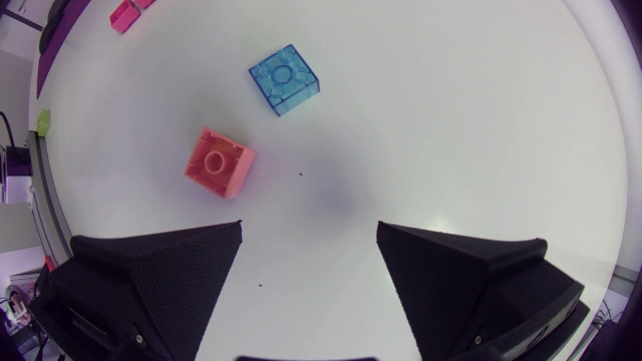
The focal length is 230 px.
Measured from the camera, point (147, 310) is 4.1 cm away.
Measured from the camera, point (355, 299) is 13.5 cm away.
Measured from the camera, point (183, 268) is 6.2 cm away.
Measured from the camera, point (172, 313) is 5.2 cm away.
